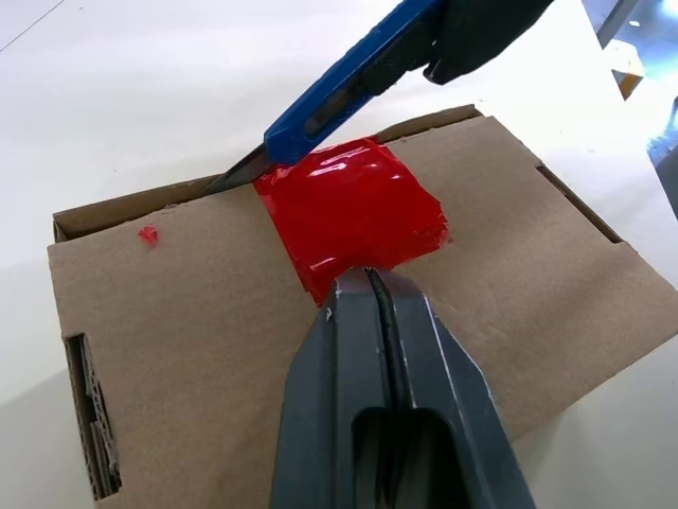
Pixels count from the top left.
### depth of the spot at <634, 317>
Give it in centimetres.
The depth of the spot at <634, 317> is 10.8 cm.

### depth of the spot at <635, 263>
Give it in centimetres.
The depth of the spot at <635, 263> is 11.9 cm.

### depth of the spot at <236, 210>
Give it in centimetres.
The depth of the spot at <236, 210> is 11.8 cm.

### depth of the spot at <250, 423>
Give it in centimetres.
The depth of the spot at <250, 423> is 8.6 cm.

